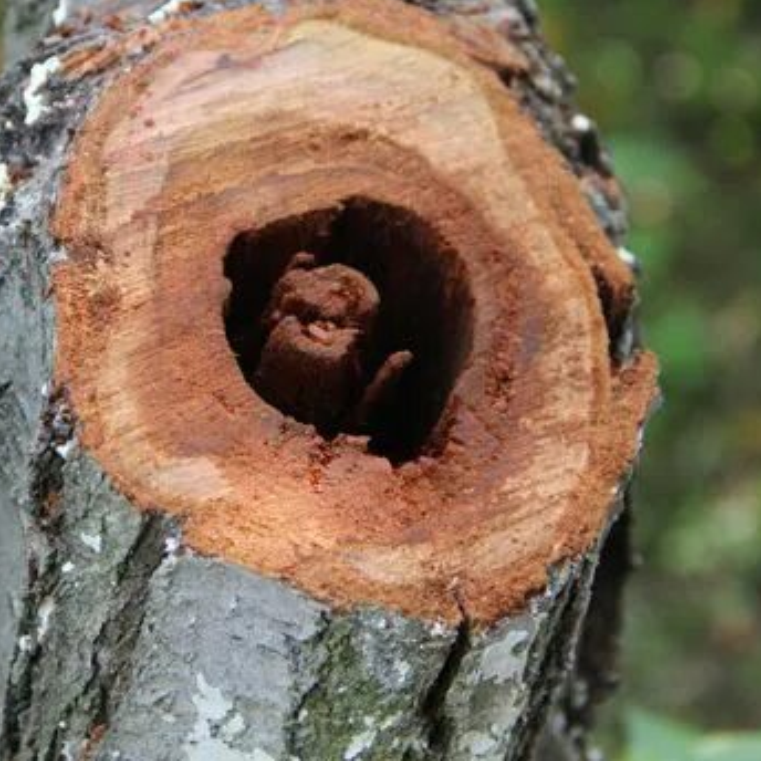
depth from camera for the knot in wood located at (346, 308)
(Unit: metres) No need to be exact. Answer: 0.36
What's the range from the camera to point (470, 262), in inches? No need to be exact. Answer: 14
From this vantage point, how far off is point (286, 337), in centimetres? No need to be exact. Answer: 36
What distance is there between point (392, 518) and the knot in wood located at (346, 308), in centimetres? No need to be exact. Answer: 4
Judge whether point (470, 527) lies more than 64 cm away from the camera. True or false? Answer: false
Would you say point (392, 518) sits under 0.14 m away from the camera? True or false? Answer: false
